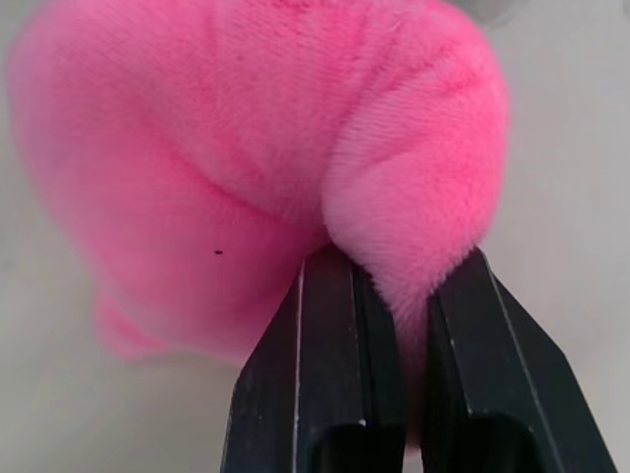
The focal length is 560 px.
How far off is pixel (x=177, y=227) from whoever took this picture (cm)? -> About 9.0 cm.
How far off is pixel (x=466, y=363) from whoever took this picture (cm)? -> I'd estimate 6.1 cm.
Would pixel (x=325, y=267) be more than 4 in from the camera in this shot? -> No
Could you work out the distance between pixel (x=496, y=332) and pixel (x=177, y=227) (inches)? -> They're about 2.0 in apart.
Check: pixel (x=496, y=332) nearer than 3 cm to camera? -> No
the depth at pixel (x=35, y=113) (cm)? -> The depth is 8.2 cm.
